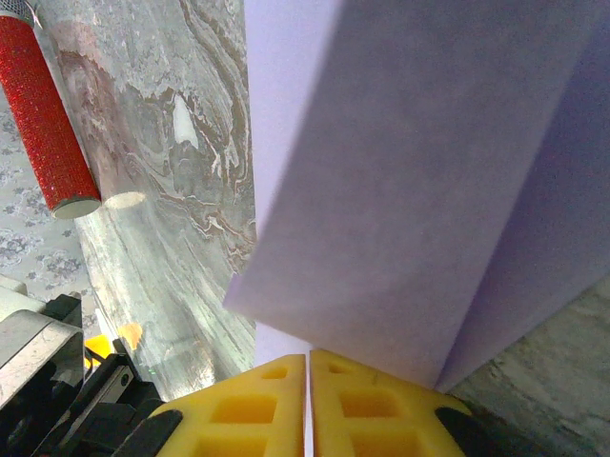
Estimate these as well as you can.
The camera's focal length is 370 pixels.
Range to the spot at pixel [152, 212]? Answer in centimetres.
around 19.9 cm
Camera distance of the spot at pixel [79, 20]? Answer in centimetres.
around 22.0 cm
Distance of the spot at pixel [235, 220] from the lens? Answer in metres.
around 0.119 m
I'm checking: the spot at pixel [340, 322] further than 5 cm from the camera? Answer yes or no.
yes
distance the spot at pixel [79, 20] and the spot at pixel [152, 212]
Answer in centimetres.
around 12.9 cm
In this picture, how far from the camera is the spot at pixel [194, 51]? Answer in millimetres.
around 112 mm
